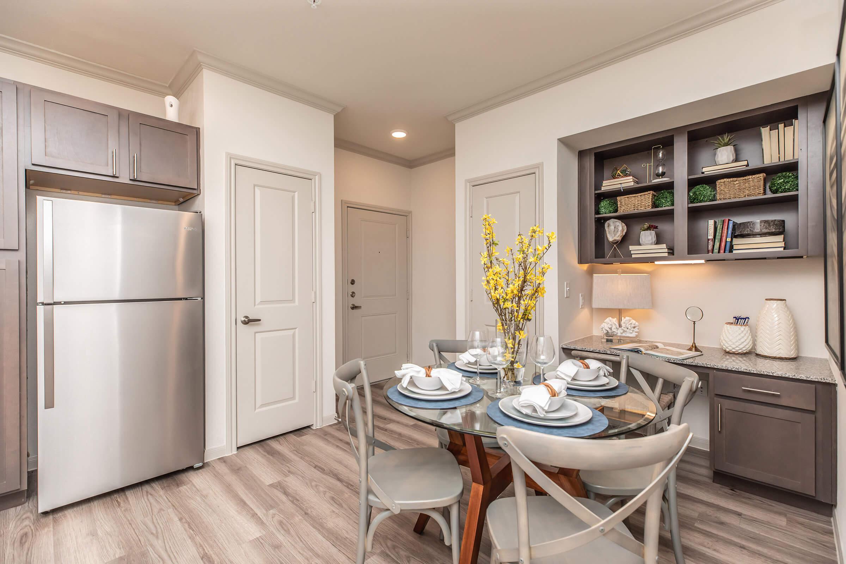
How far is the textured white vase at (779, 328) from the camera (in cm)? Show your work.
Edge pixels: (776, 298), (776, 358)
Physical span ≈ 37.3 cm
Apparent span = 358 − 298 = 60 px
Focal length ≈ 400 px
Distance from the camera = focal length × physical span / apparent span = 400 × 37.3 / 60 = 248.7 cm
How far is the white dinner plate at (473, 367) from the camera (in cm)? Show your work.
Edge pixels: (454, 362), (496, 370)
Physical span ≈ 22.0 cm
Apparent span = √((496 − 454)² + (370 − 362)²) = 43 px
Distance from the camera = focal length × physical span / apparent span = 400 × 22.0 / 43 = 204.7 cm
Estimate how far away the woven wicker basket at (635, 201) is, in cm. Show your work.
Edge pixels: (617, 203), (653, 198)
Physical span ≈ 27.8 cm
Apparent span = √((653 − 617)² + (203 − 198)²) = 36 px
Distance from the camera = focal length × physical span / apparent span = 400 × 27.8 / 36 = 308.9 cm
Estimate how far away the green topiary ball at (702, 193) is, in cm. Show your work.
Edge pixels: (688, 195), (716, 192)
Physical span ≈ 19.2 cm
Apparent span = √((716 − 688)² + (195 − 192)²) = 28 px
Distance from the camera = focal length × physical span / apparent span = 400 × 19.2 / 28 = 274.3 cm
